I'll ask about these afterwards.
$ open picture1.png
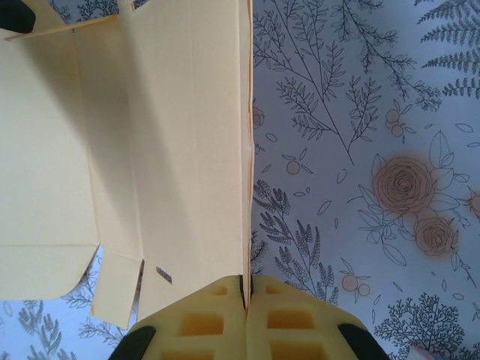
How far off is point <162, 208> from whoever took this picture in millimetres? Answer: approx. 160 millimetres
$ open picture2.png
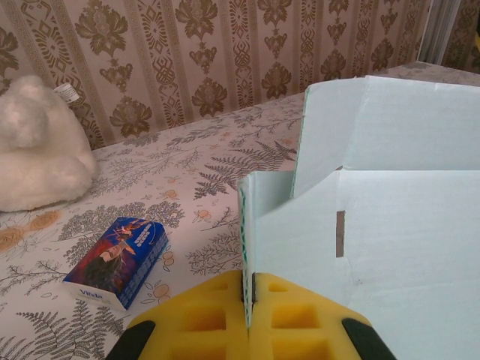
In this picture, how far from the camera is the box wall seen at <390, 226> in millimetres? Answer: approx. 128 millimetres
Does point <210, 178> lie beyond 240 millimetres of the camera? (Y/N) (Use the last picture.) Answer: Y
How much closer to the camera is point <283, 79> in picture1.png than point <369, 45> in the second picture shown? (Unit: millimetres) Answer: 431 millimetres
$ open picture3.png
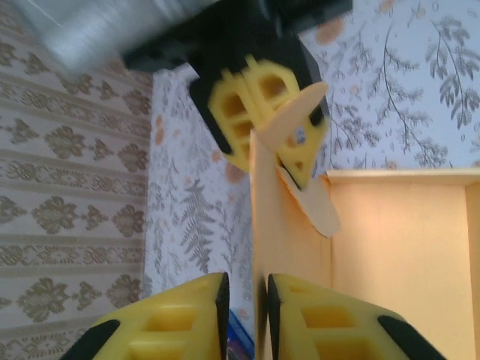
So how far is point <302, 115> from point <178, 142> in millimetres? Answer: approx. 472 millimetres
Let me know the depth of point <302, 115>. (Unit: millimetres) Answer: approx. 122 millimetres
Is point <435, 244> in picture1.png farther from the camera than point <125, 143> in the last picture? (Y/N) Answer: N
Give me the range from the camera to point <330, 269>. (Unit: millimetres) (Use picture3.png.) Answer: approx. 249 millimetres
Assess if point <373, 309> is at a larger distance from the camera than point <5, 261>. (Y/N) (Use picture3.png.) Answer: N
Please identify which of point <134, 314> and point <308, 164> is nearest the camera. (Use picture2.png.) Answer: point <308, 164>
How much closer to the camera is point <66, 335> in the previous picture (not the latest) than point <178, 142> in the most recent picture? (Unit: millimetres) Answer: 349 millimetres
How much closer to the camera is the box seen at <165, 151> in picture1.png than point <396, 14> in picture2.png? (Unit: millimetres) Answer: 472 millimetres
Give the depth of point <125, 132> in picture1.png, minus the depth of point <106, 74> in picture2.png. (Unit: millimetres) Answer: -266 millimetres
